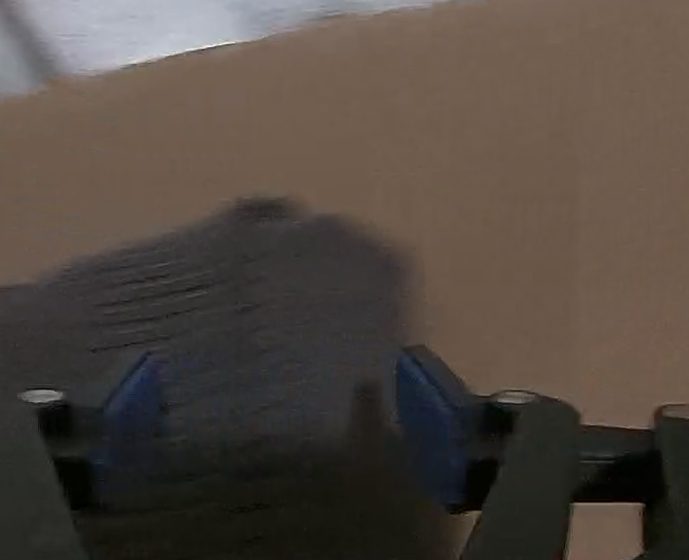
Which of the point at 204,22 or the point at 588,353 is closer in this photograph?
the point at 588,353

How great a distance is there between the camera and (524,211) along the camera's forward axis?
28.0cm

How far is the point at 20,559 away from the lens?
0.062 meters

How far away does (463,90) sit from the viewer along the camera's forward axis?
336 mm

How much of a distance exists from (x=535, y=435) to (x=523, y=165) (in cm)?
21.8

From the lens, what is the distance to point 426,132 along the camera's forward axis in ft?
1.070

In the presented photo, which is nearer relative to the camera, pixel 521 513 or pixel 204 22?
pixel 521 513

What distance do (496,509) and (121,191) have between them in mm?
331

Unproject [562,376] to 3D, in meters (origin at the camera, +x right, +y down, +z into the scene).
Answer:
(0.069, 0.031, 0.233)

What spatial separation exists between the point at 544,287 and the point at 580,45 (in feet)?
0.461

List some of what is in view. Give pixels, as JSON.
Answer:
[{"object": "garment", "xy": [243, 281]}]

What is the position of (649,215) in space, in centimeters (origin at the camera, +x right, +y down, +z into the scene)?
(11.1, -2.1, 26.0)

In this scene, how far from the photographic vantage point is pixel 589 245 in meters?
0.261

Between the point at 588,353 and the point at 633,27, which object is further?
the point at 633,27

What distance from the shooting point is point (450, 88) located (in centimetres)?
34.1

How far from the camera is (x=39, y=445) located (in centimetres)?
8.4

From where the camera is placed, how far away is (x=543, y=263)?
263 mm

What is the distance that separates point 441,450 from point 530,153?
8.42 inches
